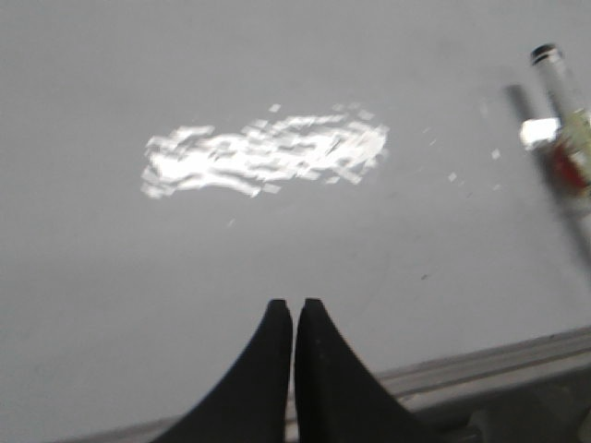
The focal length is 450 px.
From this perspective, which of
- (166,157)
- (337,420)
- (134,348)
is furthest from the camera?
(166,157)

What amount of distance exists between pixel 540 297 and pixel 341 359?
190 millimetres

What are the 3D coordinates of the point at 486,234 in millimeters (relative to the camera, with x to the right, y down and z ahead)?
(98, 17, 237)

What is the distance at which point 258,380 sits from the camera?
7.7 centimetres

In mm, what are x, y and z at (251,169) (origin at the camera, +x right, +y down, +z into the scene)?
(-21, -16, 215)

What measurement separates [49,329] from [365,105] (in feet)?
0.587

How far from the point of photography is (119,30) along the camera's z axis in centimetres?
22.2

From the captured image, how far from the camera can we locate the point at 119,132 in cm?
20.4

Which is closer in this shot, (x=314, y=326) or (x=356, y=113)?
(x=314, y=326)

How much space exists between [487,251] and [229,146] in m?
0.140

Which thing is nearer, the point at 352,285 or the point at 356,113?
the point at 352,285

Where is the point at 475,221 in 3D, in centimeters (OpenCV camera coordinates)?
(9.3, 0.9, 23.8)

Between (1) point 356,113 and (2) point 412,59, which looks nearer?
(1) point 356,113

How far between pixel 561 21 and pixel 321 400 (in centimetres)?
34.3

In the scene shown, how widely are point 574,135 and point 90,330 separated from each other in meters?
0.254

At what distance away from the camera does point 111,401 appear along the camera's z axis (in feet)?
0.555

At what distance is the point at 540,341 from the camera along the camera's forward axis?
0.738 feet

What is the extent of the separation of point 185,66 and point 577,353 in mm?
238

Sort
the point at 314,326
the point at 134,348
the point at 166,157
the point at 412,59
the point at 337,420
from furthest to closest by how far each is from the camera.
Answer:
the point at 412,59
the point at 166,157
the point at 134,348
the point at 314,326
the point at 337,420

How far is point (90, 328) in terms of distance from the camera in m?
0.175

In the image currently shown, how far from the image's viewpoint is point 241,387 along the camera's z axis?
0.075 metres

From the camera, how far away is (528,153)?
26.4 cm

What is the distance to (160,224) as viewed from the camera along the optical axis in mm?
196
